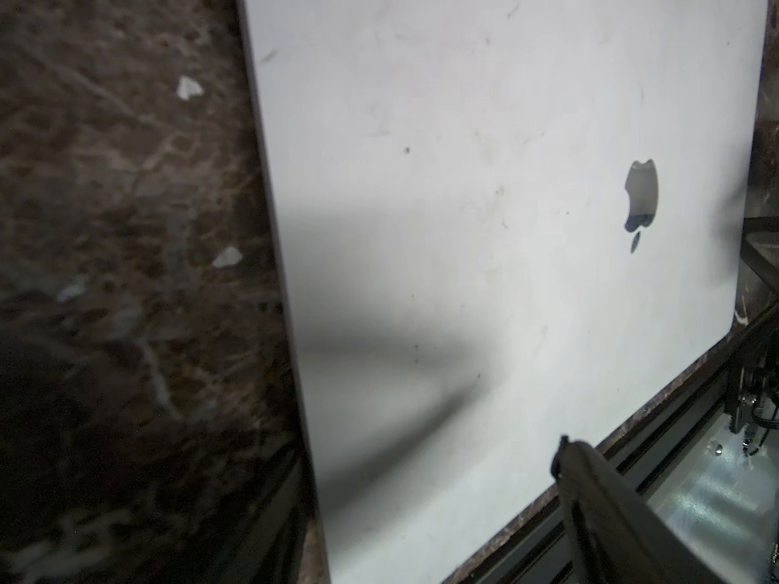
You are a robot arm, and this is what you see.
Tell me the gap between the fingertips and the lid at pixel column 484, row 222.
6 cm
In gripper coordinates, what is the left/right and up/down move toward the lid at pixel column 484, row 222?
right by 2 cm and up by 5 cm
